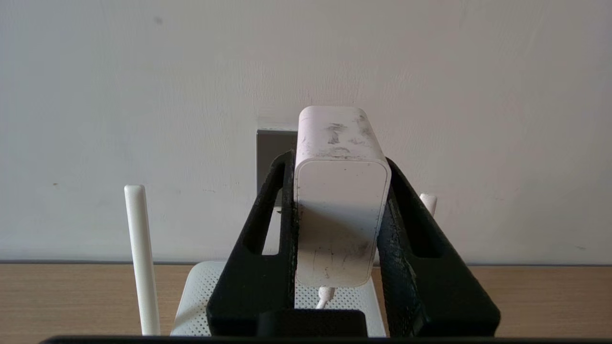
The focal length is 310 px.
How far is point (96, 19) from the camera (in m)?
0.231
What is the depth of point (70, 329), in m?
0.301
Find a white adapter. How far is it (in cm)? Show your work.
Pixel: (343, 170)
Edge pixels: (294, 195), (386, 198)
Apparent size = √((386 - 294)² + (198 - 195)²) = 92 px
Physical size ≈ 2.9 cm
Depth = focal length · physical size / apparent size = 310 · 2.9 / 92 = 9.8 cm
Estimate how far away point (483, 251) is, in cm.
41.9
